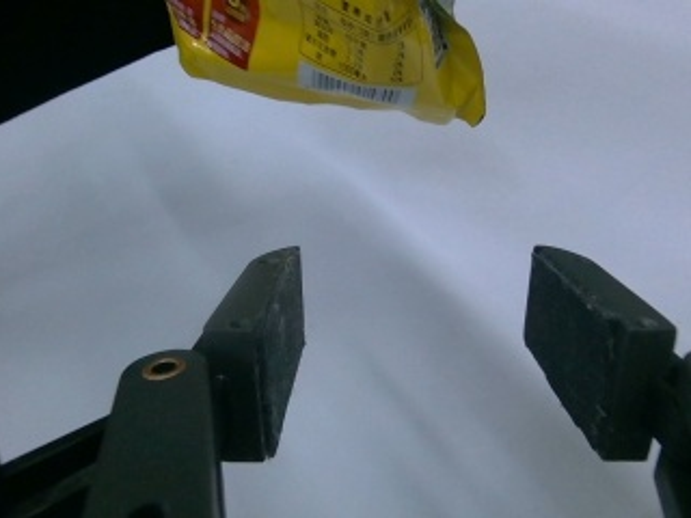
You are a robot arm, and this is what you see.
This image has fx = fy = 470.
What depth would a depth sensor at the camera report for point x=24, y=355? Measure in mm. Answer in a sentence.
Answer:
From the lens, point x=24, y=355 is about 234 millimeters away.
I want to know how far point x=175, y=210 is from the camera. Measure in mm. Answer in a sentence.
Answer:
Along the camera's viewing axis, point x=175, y=210 is 275 millimeters out.
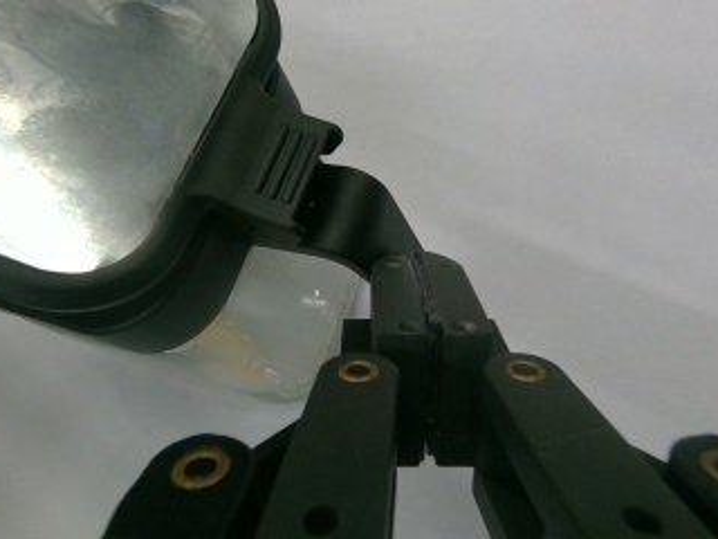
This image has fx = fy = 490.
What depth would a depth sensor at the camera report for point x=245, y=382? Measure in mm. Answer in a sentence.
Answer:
From the lens, point x=245, y=382 is about 167 millimeters away.
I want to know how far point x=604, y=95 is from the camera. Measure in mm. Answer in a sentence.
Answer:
Along the camera's viewing axis, point x=604, y=95 is 169 millimeters out.
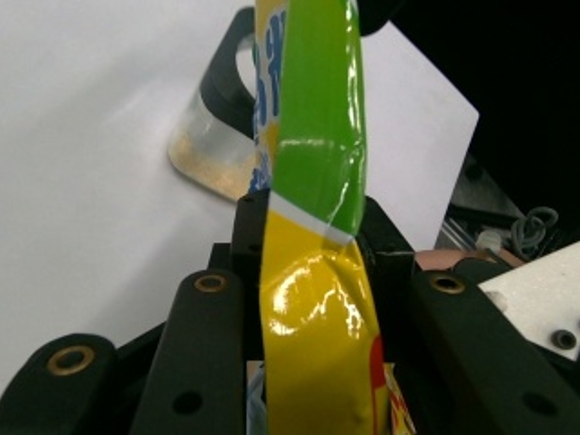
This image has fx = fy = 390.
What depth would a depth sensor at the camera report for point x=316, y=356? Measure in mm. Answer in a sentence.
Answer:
From the lens, point x=316, y=356 is about 66 millimeters away.
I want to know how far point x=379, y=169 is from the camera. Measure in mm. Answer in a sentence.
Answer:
Along the camera's viewing axis, point x=379, y=169 is 343 millimeters out.
